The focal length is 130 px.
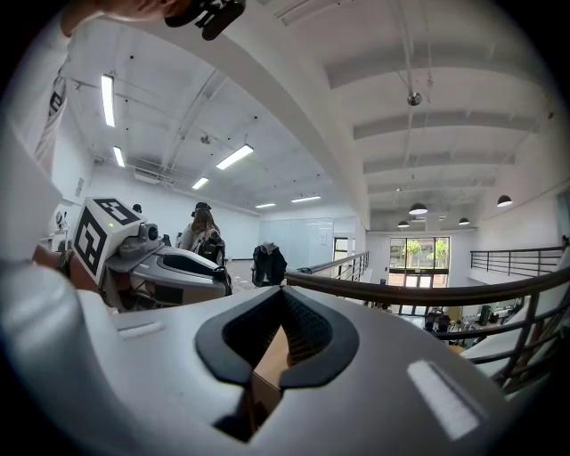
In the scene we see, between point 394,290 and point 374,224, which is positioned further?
point 374,224

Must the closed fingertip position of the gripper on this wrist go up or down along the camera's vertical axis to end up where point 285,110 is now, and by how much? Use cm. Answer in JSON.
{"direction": "up", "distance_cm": 87.8}

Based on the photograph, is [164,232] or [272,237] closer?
[164,232]

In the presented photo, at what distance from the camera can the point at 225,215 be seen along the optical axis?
5.503m

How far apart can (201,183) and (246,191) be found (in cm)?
239.3

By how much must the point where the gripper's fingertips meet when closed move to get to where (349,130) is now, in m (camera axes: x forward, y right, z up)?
(2.165, 1.312, 1.997)

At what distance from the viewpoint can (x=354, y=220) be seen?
14.885 feet

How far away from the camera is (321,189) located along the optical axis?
16.111 ft

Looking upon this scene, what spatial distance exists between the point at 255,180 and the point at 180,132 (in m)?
3.030

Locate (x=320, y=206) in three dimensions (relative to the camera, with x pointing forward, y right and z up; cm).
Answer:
(508.0, 132.6, 73.7)

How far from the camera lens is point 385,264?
479.6cm

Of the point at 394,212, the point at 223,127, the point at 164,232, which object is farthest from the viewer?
the point at 394,212

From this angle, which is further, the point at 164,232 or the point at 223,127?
the point at 164,232

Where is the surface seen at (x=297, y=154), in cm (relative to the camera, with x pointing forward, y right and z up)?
(329.9, 29.4, 186.4)

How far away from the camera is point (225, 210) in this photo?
551.8cm

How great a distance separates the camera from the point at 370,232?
5233 millimetres

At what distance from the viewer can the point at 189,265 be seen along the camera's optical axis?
15.4cm

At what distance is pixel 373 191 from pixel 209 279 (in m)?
5.292

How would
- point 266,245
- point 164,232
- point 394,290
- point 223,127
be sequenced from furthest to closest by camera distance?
point 164,232
point 223,127
point 266,245
point 394,290

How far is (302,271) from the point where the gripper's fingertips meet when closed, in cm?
85.8

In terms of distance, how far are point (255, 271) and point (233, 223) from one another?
4.116 meters

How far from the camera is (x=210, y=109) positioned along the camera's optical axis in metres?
1.830

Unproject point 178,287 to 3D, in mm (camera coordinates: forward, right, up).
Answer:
(97, -98, -57)

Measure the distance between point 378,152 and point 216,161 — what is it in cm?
451.2

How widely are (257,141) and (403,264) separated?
22.325 feet

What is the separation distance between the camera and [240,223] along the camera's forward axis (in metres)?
5.948

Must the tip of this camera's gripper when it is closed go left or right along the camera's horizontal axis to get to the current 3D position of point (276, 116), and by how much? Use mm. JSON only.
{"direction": "left", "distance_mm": 63}
